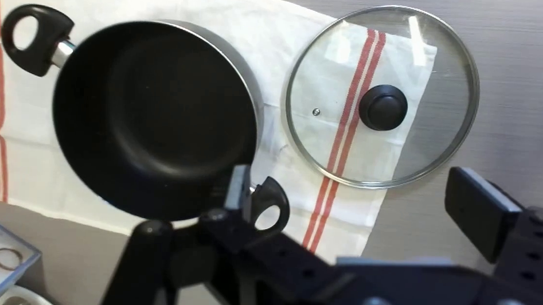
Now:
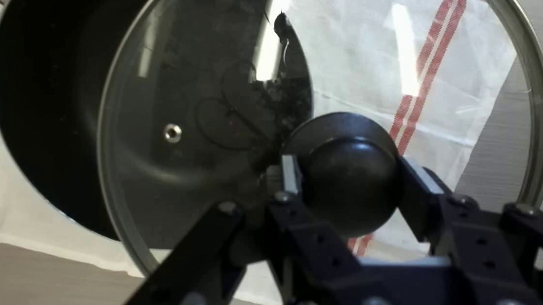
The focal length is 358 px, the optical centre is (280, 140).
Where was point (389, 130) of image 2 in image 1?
[335, 134]
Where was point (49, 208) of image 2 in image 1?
[91, 194]
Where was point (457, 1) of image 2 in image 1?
[379, 37]
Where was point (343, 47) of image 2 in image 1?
[295, 74]
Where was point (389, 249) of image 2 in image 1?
[345, 224]
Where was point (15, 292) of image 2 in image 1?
[74, 255]
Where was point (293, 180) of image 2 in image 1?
moved
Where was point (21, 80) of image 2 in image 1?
[70, 110]
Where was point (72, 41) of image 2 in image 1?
[102, 79]
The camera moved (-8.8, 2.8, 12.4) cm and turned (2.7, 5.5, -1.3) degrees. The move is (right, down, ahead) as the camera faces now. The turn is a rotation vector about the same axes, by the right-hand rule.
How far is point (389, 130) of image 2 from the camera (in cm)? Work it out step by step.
Same point in image 1: (335, 134)
Lens distortion: small
Without the rotation = (335, 134) rotated by (-2.7, -5.5, 1.3) degrees = (300, 152)
Disparity in x = 300 - 389 = -89 px
Pixels from centre = 300 - 280 = 20 px
Depth = (focal length × move right - pixels from centre × move ahead) / disparity = (358 × (-8.8) - 20 × 12.4) / (-89) = (-3150.4 - 248) / (-89) = -3398.4 / (-89) = 38.2 cm
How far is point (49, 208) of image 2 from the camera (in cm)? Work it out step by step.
Same point in image 1: (91, 194)
Lens distortion: small
Without the rotation = (91, 194) rotated by (-2.7, -5.5, 1.3) degrees = (41, 210)
Disparity in x = 41 - 49 = -8 px, too small to triangulate
Depth by eye ≈ 42.8 cm
